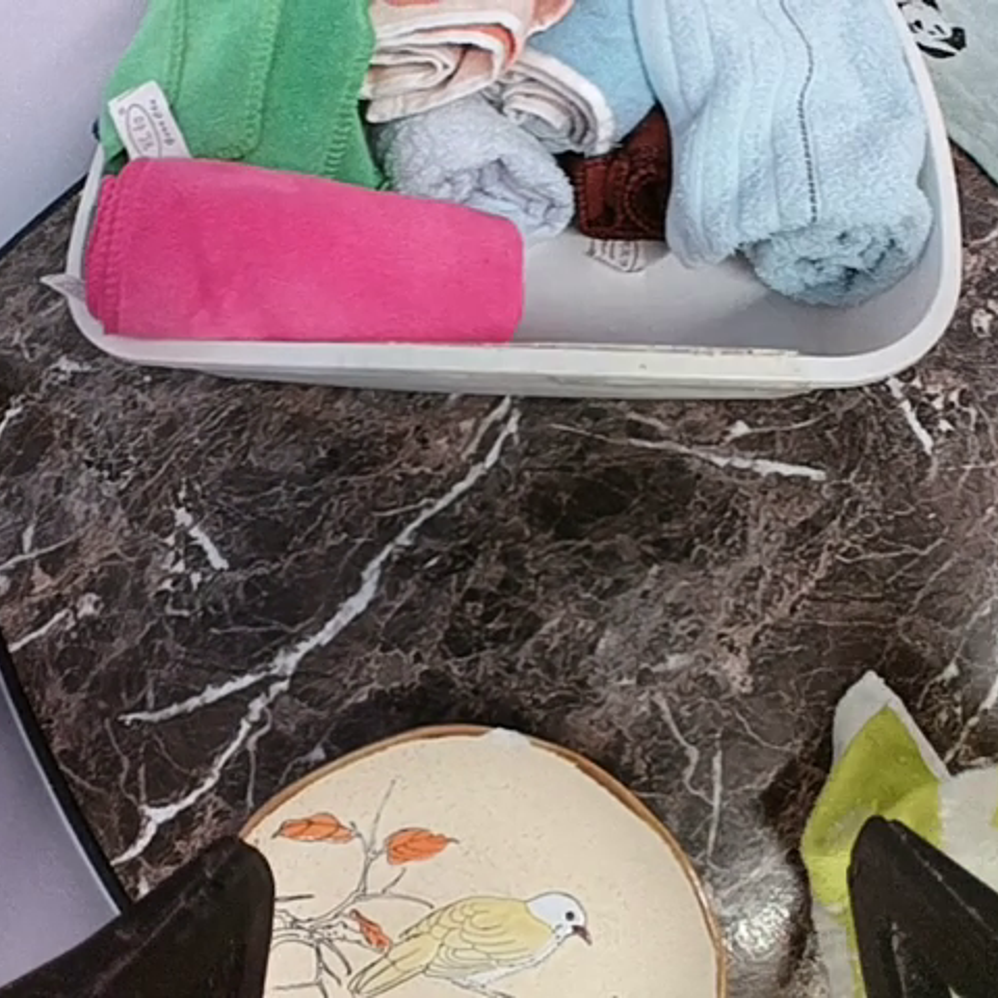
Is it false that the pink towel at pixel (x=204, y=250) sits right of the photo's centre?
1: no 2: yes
2
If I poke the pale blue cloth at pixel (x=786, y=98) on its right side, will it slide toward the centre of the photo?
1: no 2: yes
2
